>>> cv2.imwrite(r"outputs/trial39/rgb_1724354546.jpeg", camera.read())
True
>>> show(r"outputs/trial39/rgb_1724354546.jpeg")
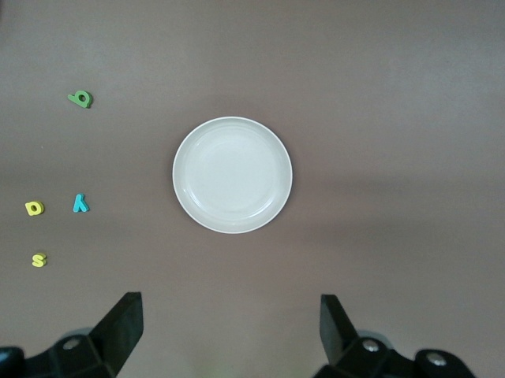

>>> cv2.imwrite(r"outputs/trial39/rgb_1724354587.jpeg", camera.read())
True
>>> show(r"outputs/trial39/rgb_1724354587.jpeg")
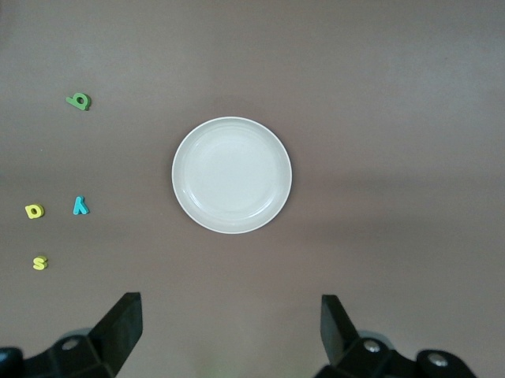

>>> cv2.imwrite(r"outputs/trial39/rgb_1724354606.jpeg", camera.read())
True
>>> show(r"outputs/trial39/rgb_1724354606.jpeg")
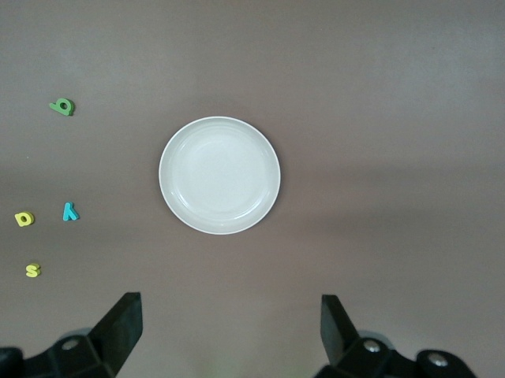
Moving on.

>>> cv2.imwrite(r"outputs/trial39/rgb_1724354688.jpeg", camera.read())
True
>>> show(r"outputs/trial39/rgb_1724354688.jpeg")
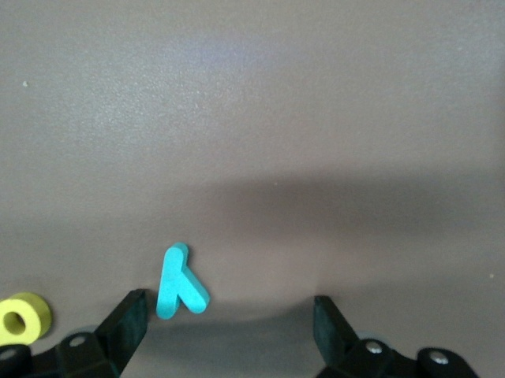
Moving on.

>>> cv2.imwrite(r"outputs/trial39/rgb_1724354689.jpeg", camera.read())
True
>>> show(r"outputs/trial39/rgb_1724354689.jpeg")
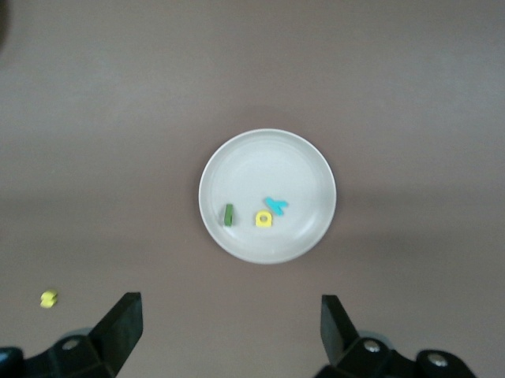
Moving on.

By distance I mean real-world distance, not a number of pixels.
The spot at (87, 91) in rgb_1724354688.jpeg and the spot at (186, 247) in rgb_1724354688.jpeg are eight centimetres apart.
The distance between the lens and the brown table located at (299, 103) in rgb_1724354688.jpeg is thirteen centimetres.
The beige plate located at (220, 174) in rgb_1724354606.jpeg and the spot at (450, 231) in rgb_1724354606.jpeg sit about forty-four centimetres from each other.
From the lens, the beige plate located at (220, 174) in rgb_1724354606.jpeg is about fifty-two centimetres away.
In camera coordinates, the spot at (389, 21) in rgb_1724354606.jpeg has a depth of forty-seven centimetres.
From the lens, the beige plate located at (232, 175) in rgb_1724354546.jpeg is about fifty-three centimetres away.
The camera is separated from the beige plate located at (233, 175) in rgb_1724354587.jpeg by fifty-two centimetres.
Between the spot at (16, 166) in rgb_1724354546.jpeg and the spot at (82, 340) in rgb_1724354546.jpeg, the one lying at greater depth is the spot at (16, 166) in rgb_1724354546.jpeg.
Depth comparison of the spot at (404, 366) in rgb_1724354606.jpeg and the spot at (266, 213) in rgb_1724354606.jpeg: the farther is the spot at (266, 213) in rgb_1724354606.jpeg.
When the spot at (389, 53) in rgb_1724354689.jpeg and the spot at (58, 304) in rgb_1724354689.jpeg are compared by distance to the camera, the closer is the spot at (389, 53) in rgb_1724354689.jpeg.
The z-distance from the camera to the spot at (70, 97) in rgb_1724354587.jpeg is forty-nine centimetres.
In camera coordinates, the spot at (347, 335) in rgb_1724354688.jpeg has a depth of eleven centimetres.
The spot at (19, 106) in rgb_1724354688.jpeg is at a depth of fourteen centimetres.
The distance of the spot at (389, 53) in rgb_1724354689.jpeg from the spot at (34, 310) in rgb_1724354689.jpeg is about sixty-nine centimetres.
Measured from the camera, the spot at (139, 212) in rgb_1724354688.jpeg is fourteen centimetres away.
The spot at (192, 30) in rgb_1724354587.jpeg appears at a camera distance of forty-seven centimetres.
